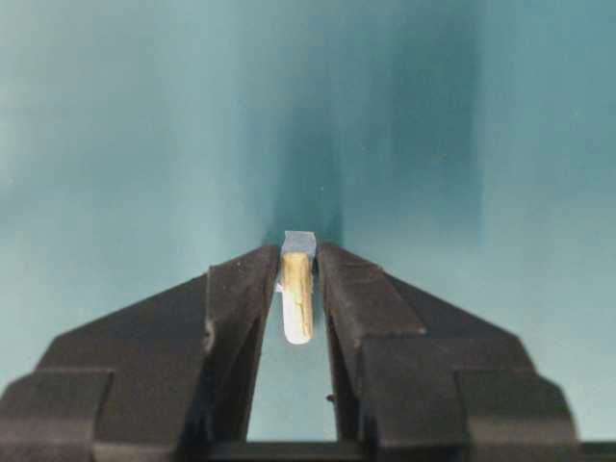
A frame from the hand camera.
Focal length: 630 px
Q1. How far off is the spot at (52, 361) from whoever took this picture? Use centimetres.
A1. 8.3 centimetres

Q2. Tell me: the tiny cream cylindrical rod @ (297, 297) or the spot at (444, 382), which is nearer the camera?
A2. the spot at (444, 382)

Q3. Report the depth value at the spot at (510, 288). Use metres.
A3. 0.185 metres

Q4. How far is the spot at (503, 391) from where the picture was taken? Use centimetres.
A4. 7.8 centimetres

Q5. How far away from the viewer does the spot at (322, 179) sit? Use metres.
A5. 0.179 metres

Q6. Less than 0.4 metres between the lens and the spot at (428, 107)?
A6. yes

